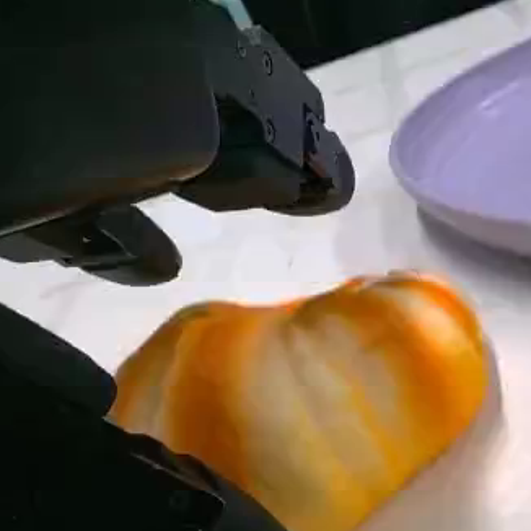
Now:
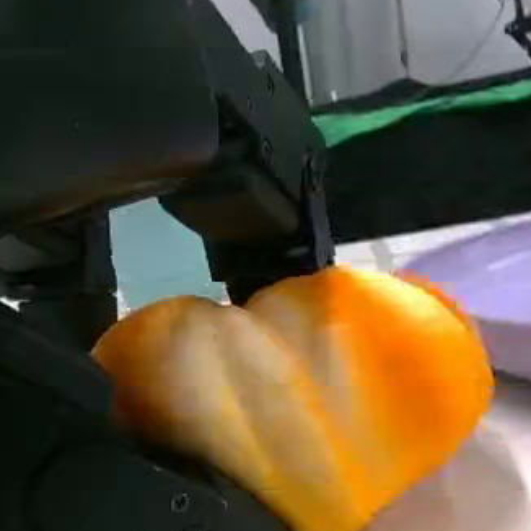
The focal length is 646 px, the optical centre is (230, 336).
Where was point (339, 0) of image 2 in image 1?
out of view
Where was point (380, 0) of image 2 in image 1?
out of view
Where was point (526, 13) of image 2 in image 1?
out of view
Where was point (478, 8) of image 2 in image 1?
out of view
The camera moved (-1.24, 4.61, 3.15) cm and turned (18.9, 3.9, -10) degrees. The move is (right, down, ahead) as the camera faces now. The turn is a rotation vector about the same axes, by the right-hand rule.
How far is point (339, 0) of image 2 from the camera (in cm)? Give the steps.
In image 1: out of view, so can't triangulate
Estimated depth ~ 202.4 cm
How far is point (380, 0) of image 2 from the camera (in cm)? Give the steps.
In image 1: out of view, so can't triangulate
Estimated depth ~ 200.0 cm
